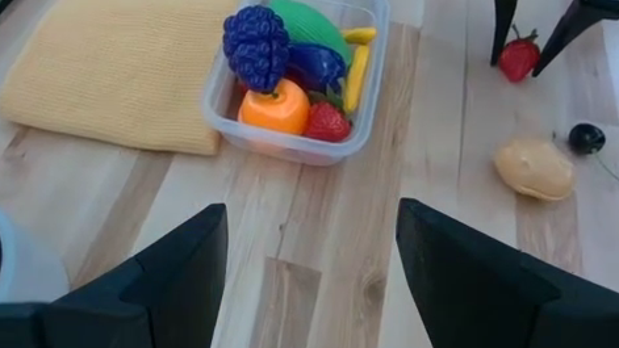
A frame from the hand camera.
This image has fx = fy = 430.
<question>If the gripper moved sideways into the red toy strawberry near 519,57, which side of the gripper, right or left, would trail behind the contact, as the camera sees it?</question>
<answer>left</answer>
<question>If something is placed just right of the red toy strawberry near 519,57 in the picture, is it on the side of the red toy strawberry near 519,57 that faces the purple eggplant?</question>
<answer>no</answer>
